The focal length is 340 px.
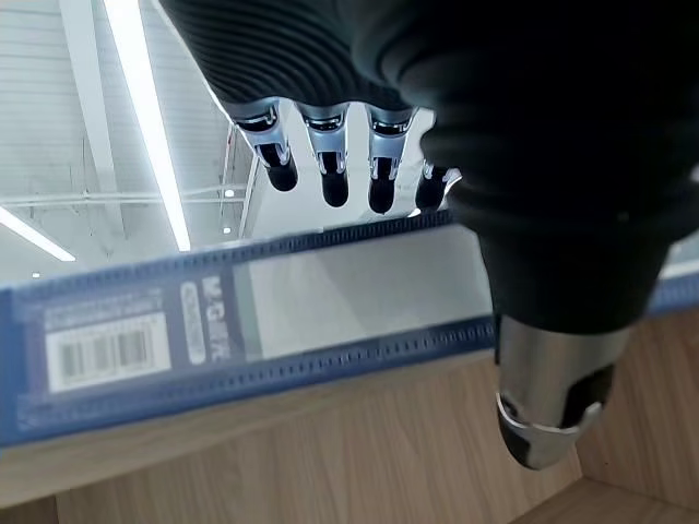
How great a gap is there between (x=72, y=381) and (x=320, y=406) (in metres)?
0.081

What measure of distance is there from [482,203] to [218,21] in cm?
5.8

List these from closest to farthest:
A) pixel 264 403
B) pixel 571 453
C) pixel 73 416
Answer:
1. pixel 73 416
2. pixel 264 403
3. pixel 571 453

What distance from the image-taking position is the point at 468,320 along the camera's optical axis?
0.315 feet

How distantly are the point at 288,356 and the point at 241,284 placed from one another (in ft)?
0.076

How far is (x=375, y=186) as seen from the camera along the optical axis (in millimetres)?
185

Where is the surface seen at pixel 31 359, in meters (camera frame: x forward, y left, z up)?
(0.087, 0.082, -0.020)

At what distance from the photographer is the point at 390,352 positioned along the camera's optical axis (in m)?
0.094

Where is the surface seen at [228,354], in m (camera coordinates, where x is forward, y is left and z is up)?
(0.091, 0.034, -0.019)

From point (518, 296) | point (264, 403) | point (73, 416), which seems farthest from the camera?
point (264, 403)

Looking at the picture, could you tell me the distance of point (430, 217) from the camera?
9.8 centimetres

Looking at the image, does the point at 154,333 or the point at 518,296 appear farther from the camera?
the point at 154,333

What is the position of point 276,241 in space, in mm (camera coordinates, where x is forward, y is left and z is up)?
(95, 22, 11)

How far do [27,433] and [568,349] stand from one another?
0.125 meters

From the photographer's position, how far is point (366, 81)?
0.262ft

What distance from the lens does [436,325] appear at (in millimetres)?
95

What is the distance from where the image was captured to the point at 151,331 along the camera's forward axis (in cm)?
8.9

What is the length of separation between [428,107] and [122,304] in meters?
0.087

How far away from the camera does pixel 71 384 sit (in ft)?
0.285

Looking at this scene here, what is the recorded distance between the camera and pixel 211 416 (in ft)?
0.342

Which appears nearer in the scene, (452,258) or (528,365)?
(528,365)

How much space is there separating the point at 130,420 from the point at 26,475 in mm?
44
